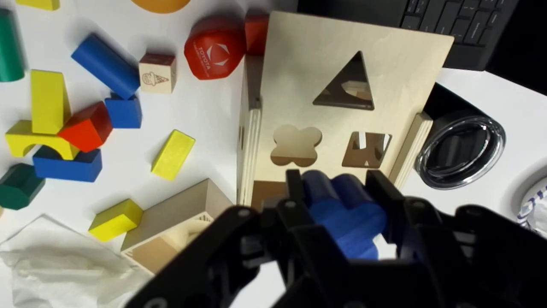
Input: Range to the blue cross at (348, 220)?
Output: Its depth is about 136mm.
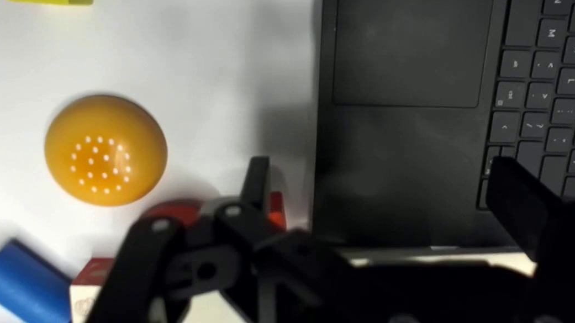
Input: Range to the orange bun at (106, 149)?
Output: Its depth is about 234mm.
